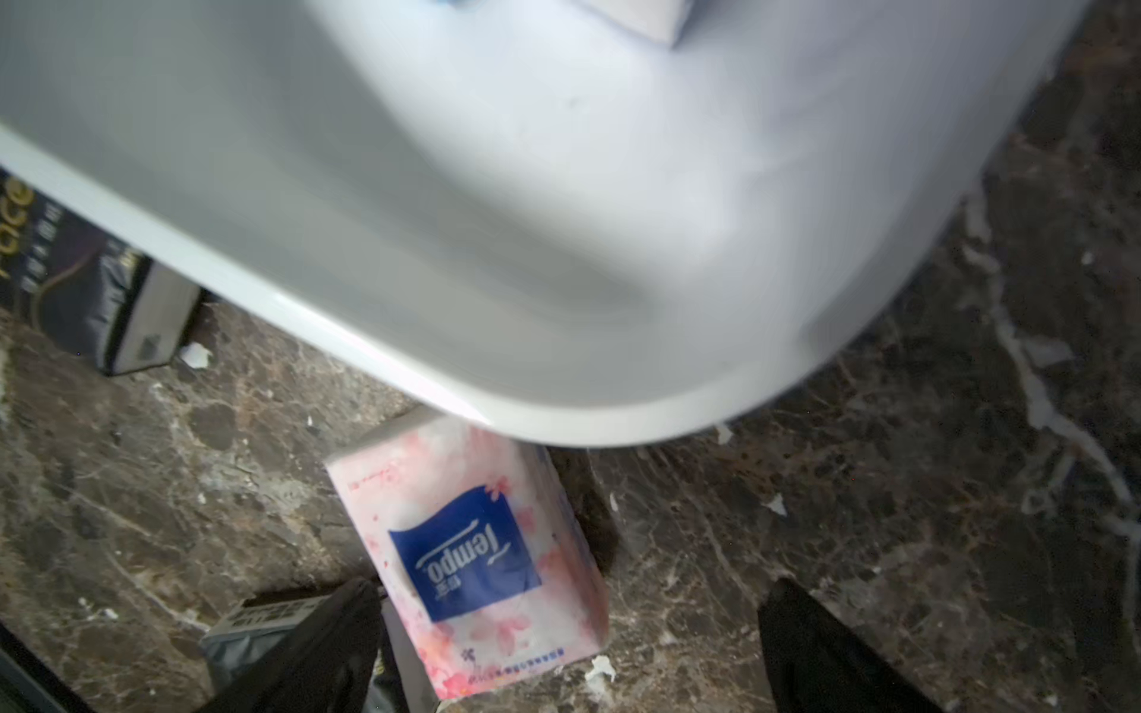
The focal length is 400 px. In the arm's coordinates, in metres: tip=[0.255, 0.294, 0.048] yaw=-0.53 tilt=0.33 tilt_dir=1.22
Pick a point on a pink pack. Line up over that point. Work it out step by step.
Pink pack: at (474, 556)
Where the gripper would land: (569, 568)
Error right in the image ≈ -0.025 m
Error up in the image ≈ 0.004 m
Image right, in the arm's axes = (cos(yaw), sin(yaw)) = (cos(-0.53), sin(-0.53)) = (0.863, -0.506)
Image up, in the arm's axes = (-sin(yaw), cos(yaw)) = (0.506, 0.863)
Move = error right × image right + error up × image up = -0.025 × (0.863, -0.506) + 0.004 × (0.506, 0.863) = (-0.020, 0.016) m
Goal = tip + move = (0.255, 0.294) + (-0.020, 0.016) = (0.235, 0.310) m
Distance to move = √((-0.020)² + 0.016²) = 0.026 m
Lined up to begin with (within 0.02 m)? 0.026 ≥ 0.02, so no
